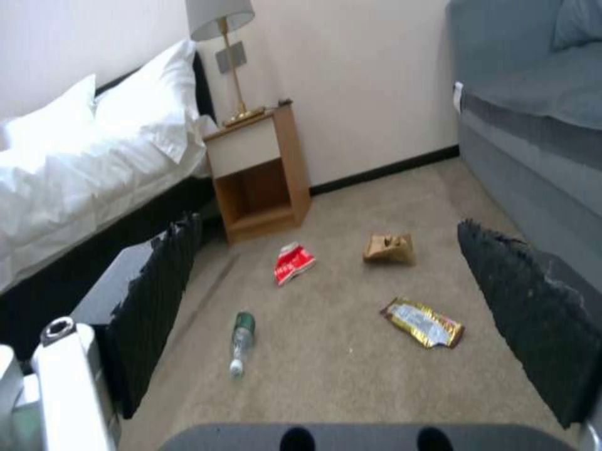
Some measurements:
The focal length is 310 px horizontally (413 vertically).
quick check: pixel <3, 35> or pixel <511, 188> closer to cam? -> pixel <511, 188>
Estimate the camera's range to pixel <421, 57>. (in inches) Number only. -> 61
Pixel <303, 367> closer than pixel <130, 291>? Yes or no? -> no
Estimate the distance between the camera and pixel <571, 330>. (in inches) Number only. -> 3
Need depth of pixel <476, 42> from the camera. (in inches) Number only. -> 52
How far is pixel <130, 291> from pixel <476, 42>? (in inches) Number only. -> 64
For the log: distance between pixel <3, 35> and pixel <303, 367>? (in inches) Number only. -> 104
How far is pixel <571, 330> from pixel <511, 188>? (in inches) Number only. -> 40
